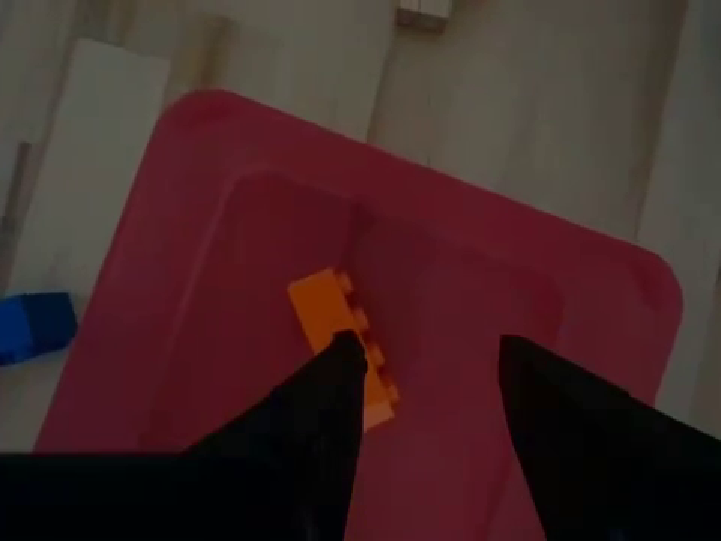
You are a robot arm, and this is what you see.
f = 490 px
Find the depth of pixel (256,290). In cm, please. Digits only. 22.4
How far is pixel (18,401) from me, looking through this camera in cm? Digits only. 22.0
Work out how far pixel (691,86) is from the camera's viewpoint. In cm, please. Digits only. 23.2
How far away from the viewer does pixel (415,117) sit in cm? Digits only. 22.8
how far away is pixel (116,389) from the camera in this shot
In cm, please. Digits only. 22.1
